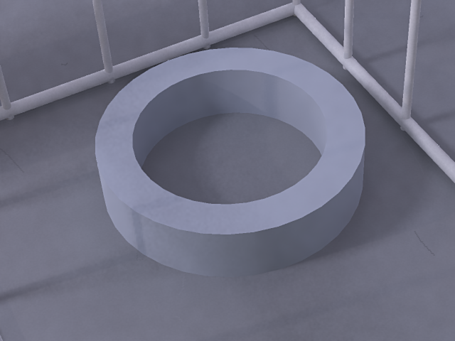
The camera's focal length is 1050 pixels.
Operator: Please report the distance between the lens and the point at (430, 88). Give it in inches. A rough figure will do. Say it as you would aloud.
Robot: eighteen inches
Operator: need distance the point at (430, 88) to the point at (274, 252)
Give it in inches. A rough figure will do. Say it as you would aloud.
Robot: five inches
Operator: 30 inches — is the point at (283, 295) closer than that to the camera? Answer yes or no.
Robot: yes
Operator: What distance separates the point at (114, 133) from the camera in inches? A rough figure will do. Say it as you would aloud.
Robot: sixteen inches
Operator: What depth does the camera see the point at (314, 126) at in inches? A rough figure will do. Say it as you would aloud.
Robot: seventeen inches
Operator: Determine the distance from the point at (358, 278) to the point at (114, 133). Give it in inches. A rough figure will do. Say it as you would aloud.
Robot: four inches
Operator: From the camera, how far is the point at (288, 182) in inches? A rough figure will do. Say it as you would aloud.
Robot: seventeen inches
